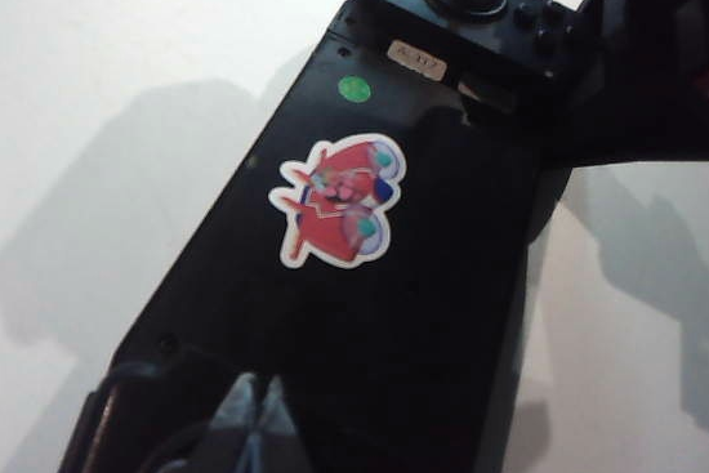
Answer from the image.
Is the cartoon sticker sitting left or right of the fingertips?
right

From the tips of the fingers, how far forward along the approach axis is the cartoon sticker? In millimeters, please. Just the number.
69

